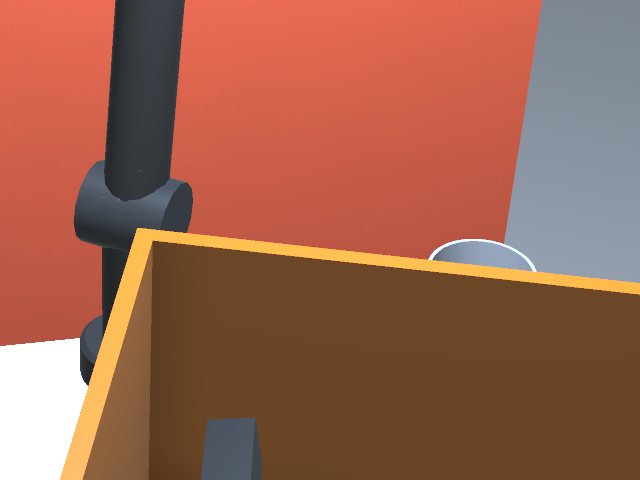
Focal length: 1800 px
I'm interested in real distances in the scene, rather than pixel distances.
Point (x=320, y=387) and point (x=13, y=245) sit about 0.53 metres from each other.
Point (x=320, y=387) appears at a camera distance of 1.23 metres.
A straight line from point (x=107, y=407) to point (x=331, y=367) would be 0.21 metres long.
